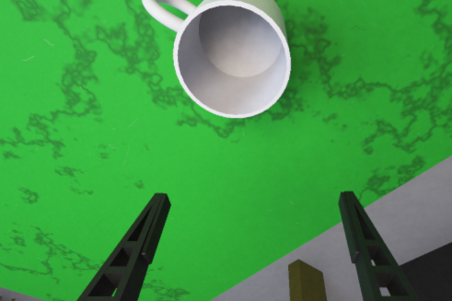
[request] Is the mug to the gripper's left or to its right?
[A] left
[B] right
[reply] [A] left
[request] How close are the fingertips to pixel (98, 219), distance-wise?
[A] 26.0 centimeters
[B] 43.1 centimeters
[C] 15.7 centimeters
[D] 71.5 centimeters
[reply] [B] 43.1 centimeters
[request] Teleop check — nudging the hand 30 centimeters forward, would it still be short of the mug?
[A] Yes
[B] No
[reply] [B] No
